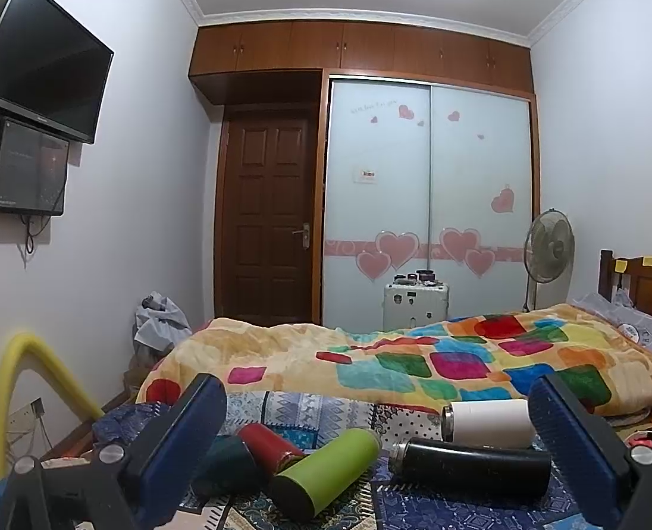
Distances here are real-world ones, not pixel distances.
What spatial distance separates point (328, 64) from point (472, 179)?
4.193 ft

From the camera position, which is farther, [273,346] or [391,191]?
[391,191]

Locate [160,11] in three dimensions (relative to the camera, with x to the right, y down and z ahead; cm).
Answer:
(-107.8, -152.4, 166.9)

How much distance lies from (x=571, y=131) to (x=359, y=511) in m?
2.335

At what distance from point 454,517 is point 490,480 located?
66 mm

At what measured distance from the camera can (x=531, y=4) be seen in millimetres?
1710

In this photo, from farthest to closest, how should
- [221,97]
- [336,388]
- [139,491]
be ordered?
[221,97] → [336,388] → [139,491]

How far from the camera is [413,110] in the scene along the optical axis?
2.294 m

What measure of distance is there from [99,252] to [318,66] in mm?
1813

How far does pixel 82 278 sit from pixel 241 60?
1.815 metres

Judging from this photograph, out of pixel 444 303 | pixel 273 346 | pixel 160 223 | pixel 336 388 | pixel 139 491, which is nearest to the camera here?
pixel 139 491

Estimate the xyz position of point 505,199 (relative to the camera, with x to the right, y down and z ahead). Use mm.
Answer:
(1229, -462, 2280)

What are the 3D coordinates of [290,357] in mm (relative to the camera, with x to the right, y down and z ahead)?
(-97, 238, 932)

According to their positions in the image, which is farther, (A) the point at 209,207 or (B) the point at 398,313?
(A) the point at 209,207

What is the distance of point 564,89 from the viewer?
5.892 feet

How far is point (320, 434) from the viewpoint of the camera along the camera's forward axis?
67.1 centimetres

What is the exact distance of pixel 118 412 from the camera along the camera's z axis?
0.705 meters

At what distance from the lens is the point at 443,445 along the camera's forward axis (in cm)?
40.6

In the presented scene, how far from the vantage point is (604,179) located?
1505 mm

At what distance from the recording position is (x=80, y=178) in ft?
4.328

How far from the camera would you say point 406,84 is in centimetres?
228.5

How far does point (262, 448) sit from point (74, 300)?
134.2cm

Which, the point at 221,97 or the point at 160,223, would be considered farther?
the point at 221,97
